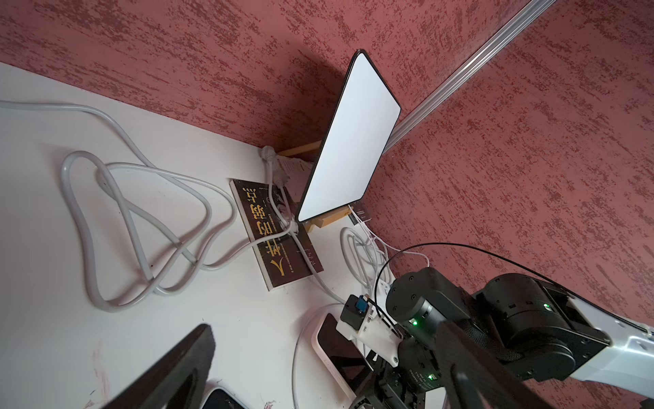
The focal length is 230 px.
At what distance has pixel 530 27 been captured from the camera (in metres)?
0.644

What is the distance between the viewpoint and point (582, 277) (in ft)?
1.857

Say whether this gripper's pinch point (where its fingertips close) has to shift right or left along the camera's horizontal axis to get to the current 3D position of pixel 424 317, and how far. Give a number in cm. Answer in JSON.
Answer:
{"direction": "right", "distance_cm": 10.1}

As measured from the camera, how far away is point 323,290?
18.49 inches

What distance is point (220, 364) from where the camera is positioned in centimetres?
26.8

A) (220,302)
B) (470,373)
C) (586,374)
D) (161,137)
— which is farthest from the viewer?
(161,137)

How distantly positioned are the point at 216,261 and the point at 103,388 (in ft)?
0.522

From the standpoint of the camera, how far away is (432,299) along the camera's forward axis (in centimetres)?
22.9

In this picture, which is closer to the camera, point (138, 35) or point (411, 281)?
point (411, 281)

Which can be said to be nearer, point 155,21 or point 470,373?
point 470,373

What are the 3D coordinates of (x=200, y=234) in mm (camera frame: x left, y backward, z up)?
(183, -339, -43)

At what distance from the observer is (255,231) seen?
16.04 inches

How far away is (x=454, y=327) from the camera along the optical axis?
0.285 ft

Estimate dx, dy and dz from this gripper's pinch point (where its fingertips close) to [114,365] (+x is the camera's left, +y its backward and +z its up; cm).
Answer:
(19.3, -11.4, -8.9)

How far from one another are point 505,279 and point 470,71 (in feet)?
2.260

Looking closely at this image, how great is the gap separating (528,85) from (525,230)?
15.00 inches

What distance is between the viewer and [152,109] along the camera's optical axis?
0.404m

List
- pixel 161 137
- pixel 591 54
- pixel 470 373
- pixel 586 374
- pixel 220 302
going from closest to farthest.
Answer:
1. pixel 470 373
2. pixel 586 374
3. pixel 220 302
4. pixel 161 137
5. pixel 591 54

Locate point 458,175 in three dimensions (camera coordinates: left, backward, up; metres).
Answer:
(-0.427, -0.732, 0.084)

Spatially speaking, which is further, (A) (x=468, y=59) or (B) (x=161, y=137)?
(A) (x=468, y=59)

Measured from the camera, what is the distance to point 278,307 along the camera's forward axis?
37.1 centimetres

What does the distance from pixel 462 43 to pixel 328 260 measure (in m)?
0.659

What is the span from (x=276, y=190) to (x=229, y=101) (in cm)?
19.3

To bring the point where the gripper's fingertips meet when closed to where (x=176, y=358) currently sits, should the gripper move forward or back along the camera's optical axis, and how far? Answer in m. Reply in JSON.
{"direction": "back", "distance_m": 0.021}

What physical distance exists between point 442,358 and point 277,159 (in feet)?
1.863

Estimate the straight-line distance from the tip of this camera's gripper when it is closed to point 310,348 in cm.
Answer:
32.2

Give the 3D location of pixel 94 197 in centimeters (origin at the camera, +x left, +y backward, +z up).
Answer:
(27.3, -27.1, 0.6)
